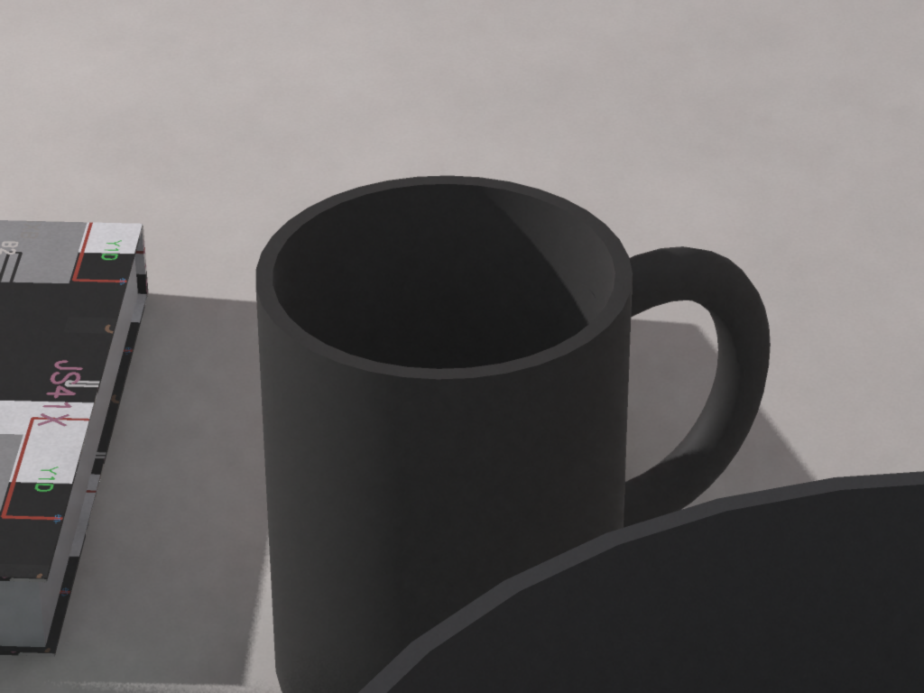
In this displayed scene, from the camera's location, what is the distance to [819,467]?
1.953ft

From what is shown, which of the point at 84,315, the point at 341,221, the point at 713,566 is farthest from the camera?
the point at 84,315

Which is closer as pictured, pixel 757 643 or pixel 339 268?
pixel 757 643

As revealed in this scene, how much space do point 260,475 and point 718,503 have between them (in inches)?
8.36

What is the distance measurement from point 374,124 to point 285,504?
0.23 m

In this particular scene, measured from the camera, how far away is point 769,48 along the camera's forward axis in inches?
29.41

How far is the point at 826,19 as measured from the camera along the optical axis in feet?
2.50

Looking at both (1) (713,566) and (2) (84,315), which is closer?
(1) (713,566)

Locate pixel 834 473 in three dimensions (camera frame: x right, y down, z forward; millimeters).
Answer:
(77, 26, 594)

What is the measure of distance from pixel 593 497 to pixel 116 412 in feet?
0.48

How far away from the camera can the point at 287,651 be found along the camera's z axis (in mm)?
527

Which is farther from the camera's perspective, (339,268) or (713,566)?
(339,268)

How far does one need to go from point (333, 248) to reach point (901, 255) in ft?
0.62

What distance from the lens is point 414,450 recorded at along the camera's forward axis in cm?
48.0

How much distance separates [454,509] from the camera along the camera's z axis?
486 millimetres

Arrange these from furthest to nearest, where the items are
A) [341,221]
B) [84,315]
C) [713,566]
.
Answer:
1. [84,315]
2. [341,221]
3. [713,566]

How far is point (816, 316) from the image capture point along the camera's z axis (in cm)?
64.2

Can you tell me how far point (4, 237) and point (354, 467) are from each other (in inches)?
6.94

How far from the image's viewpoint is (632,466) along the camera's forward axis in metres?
0.60

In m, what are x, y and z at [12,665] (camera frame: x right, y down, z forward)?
(-0.085, 0.060, 0.544)

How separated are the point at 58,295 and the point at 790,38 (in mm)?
231

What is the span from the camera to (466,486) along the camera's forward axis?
0.48m

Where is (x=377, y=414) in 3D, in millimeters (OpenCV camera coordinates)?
(-14, 11, 477)
